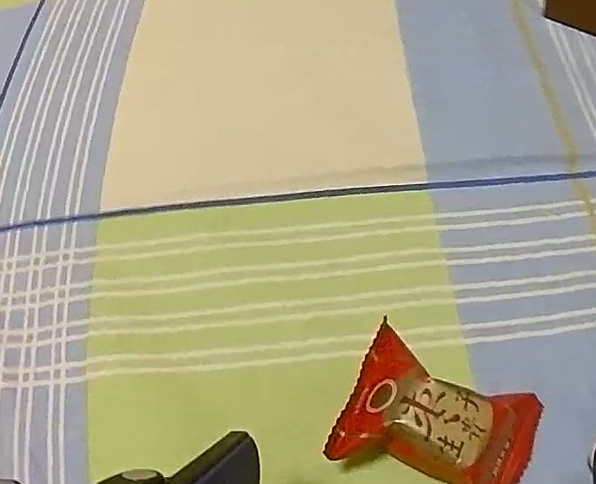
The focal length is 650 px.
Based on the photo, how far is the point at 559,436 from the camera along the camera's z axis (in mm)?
212

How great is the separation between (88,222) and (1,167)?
0.217ft

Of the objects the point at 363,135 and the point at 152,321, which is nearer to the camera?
the point at 152,321

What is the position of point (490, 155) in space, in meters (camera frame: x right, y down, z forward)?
(0.086, -0.040, 0.282)

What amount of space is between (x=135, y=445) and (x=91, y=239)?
9.3 centimetres

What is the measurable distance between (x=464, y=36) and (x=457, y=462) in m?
0.229

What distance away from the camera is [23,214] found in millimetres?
282

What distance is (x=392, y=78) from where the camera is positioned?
311 mm

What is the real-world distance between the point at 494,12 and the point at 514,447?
0.806 feet

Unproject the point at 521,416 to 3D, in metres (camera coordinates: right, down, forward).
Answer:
(0.073, 0.058, 0.199)

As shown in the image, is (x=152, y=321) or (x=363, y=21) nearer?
(x=152, y=321)

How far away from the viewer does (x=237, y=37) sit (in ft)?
1.093

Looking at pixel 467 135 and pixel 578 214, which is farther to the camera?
pixel 467 135

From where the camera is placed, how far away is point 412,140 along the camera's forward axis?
28.9cm

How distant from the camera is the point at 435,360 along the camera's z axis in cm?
23.3

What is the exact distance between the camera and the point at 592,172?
0.274m

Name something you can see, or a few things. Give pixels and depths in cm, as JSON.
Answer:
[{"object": "red snack packet", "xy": [434, 418], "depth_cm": 19.2}]

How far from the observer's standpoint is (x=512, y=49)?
0.319 m
